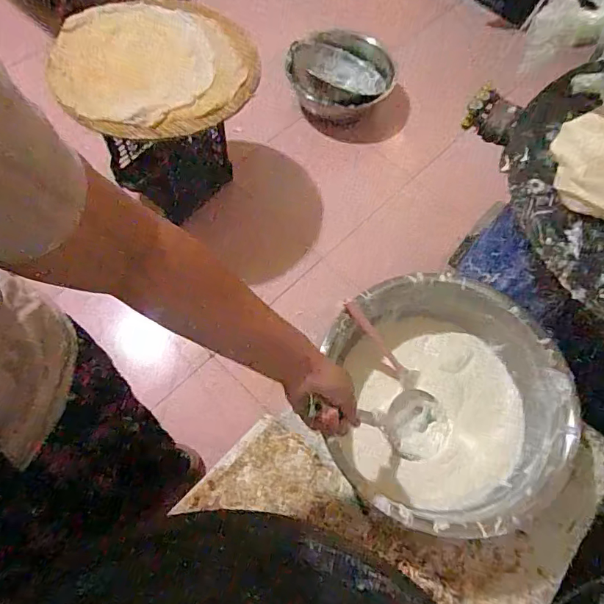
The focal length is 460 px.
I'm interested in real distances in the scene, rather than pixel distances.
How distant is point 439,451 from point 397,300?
259 mm

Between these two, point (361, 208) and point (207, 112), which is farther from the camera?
point (361, 208)

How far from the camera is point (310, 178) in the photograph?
1.858 m

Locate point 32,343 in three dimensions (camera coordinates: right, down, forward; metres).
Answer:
(-0.317, 0.049, 0.534)

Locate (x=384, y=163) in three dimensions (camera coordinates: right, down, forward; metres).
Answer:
(0.323, -0.540, 1.828)

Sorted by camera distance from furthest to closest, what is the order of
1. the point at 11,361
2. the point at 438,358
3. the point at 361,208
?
1. the point at 361,208
2. the point at 438,358
3. the point at 11,361

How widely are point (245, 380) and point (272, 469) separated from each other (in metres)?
0.688

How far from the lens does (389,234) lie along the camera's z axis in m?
1.819

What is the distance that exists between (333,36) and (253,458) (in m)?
1.747

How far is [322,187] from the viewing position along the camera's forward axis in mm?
1863

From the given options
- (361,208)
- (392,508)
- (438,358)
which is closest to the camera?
(392,508)

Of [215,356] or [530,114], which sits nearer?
[530,114]

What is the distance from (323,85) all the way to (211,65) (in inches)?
24.67

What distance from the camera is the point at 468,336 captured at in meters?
0.819

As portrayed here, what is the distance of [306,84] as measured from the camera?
1.785m

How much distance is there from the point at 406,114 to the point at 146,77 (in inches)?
40.00

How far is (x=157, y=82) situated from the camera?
1.207m

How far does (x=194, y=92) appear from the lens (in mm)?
1207

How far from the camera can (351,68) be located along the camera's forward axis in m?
1.945

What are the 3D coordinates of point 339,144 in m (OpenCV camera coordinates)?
(0.149, -0.622, 1.848)

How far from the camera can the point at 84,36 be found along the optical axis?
121.4 cm

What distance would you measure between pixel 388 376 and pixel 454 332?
151 millimetres
